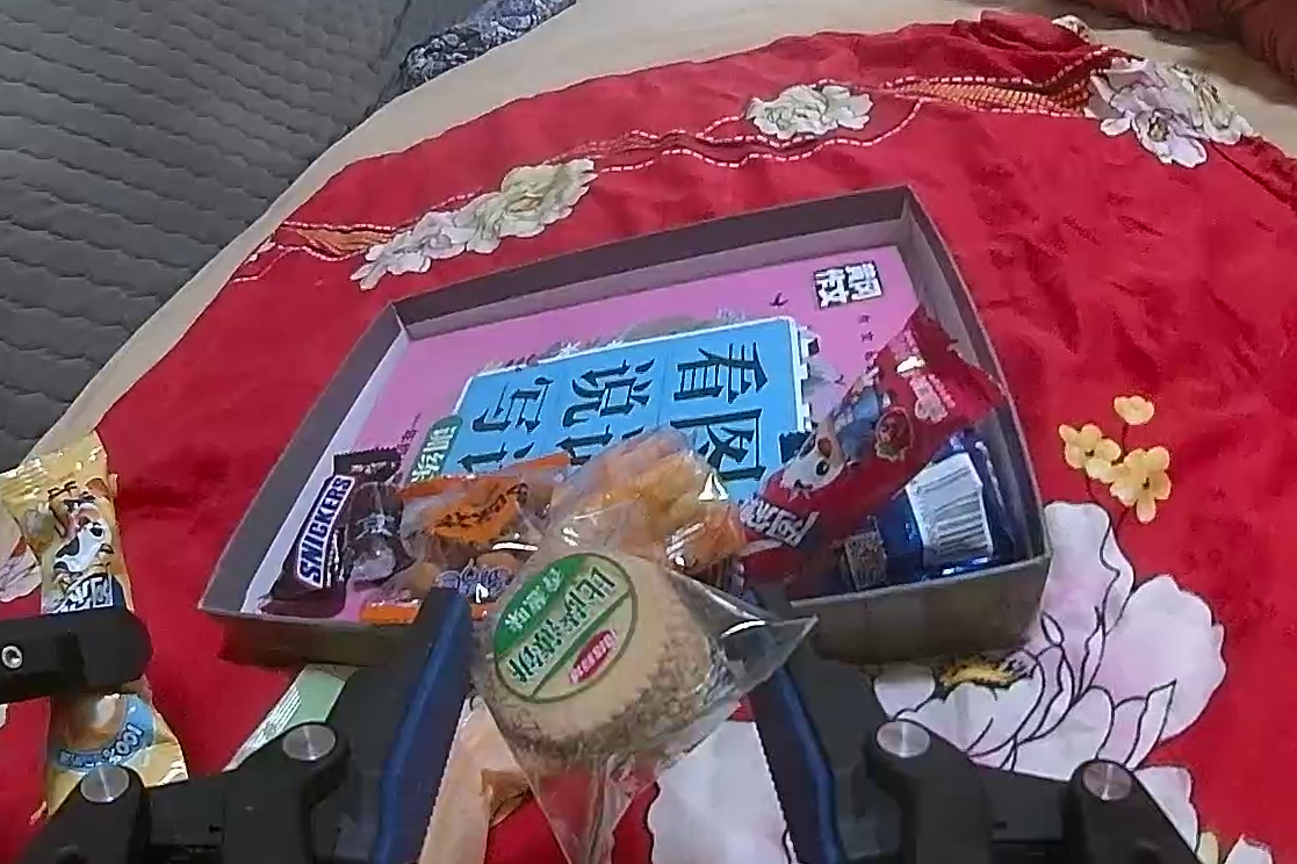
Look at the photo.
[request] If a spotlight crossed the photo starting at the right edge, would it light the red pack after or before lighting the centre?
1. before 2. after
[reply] 1.
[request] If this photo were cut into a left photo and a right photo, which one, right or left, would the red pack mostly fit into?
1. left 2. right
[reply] 2.
